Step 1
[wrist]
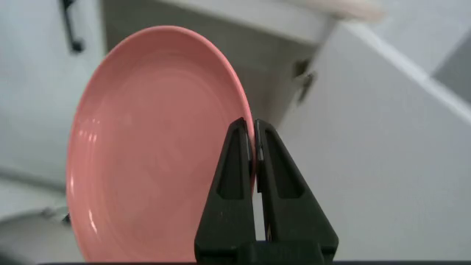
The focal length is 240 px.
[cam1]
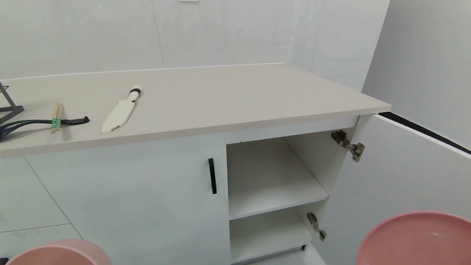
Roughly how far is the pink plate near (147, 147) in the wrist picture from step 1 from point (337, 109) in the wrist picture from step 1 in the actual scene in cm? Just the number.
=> 23.1
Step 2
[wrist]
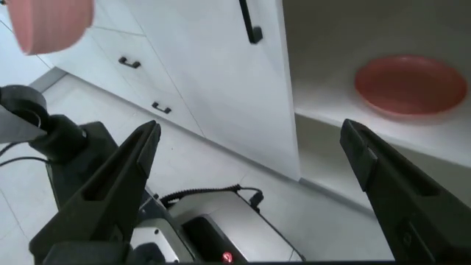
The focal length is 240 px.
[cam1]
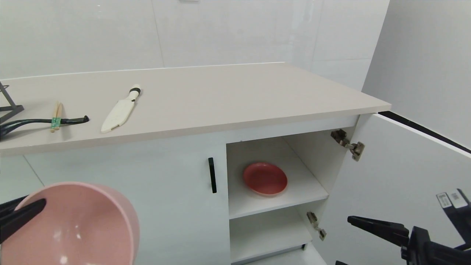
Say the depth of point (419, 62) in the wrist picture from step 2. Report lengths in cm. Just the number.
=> 44.6
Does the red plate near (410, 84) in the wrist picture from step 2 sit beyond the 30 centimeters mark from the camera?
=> Yes.
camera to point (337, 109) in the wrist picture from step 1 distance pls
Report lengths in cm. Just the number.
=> 29.8
